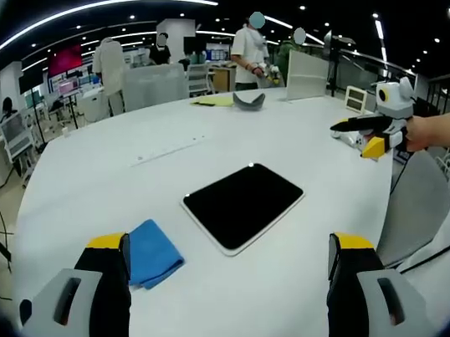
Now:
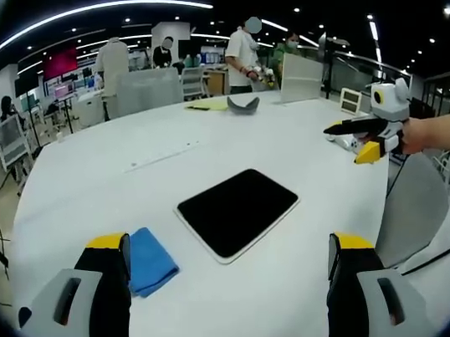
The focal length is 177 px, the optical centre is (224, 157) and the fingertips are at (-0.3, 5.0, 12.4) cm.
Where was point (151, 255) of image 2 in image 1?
[155, 247]
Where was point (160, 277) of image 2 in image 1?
[164, 268]
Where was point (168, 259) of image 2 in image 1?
[173, 251]
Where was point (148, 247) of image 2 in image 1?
[153, 238]
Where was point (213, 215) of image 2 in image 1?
[219, 207]
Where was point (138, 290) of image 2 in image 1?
[143, 282]
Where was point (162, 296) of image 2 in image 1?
[166, 288]
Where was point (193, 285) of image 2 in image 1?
[198, 278]
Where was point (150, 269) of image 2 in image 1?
[154, 261]
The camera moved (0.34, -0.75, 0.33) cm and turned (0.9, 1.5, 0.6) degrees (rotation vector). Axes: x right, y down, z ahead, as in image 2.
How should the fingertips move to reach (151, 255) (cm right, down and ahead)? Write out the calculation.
Match in image 1: (155, 247)
Lens distortion: too large to triangulate
Depth: about 23.3 cm
Right of the camera: about -11.6 cm
Down from the camera: about 15.5 cm
Offset = (right, down, depth) - fingertips = (-11.6, 15.5, 23.3) - (-0.3, 5.0, 12.4) = (-11.3, 10.5, 10.9) cm
Is that point where the fingertips would close? no
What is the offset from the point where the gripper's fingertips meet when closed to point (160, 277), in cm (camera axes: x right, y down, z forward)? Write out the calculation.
Match in image 1: (164, 268)
Lens distortion: too large to triangulate
Depth: about 20.4 cm
Right of the camera: about -9.4 cm
Down from the camera: about 17.5 cm
Offset = (right, down, depth) - fingertips = (-9.4, 17.5, 20.4) - (-0.3, 5.0, 12.4) = (-9.1, 12.5, 8.0) cm
Is that point where the fingertips would close? no
